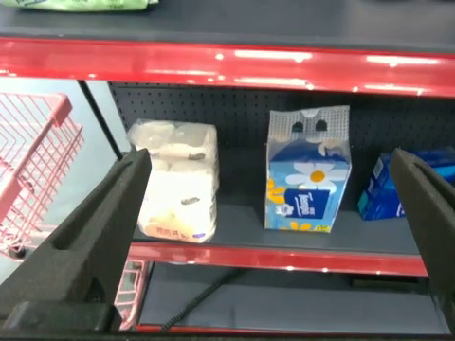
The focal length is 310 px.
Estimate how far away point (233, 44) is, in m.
0.313
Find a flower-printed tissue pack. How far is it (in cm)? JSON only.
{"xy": [307, 142], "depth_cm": 51.8}
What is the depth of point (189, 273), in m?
1.001
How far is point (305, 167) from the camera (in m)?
0.503
